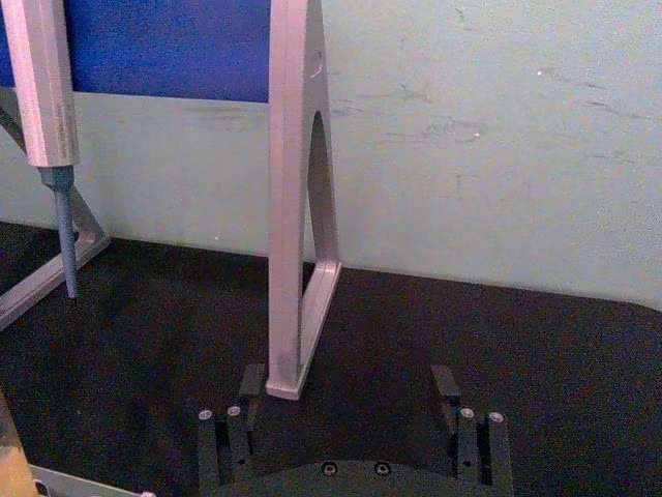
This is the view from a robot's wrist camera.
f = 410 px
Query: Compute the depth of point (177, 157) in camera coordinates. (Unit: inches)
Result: 16.8 inches.
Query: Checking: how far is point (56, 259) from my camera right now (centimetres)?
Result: 43.2 centimetres.
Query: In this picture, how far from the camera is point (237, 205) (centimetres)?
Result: 44.3 centimetres.
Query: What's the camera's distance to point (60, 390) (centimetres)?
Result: 31.1 centimetres.
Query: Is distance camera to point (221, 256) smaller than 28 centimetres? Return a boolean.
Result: False
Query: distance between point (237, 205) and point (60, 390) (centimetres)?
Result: 23.1 centimetres.
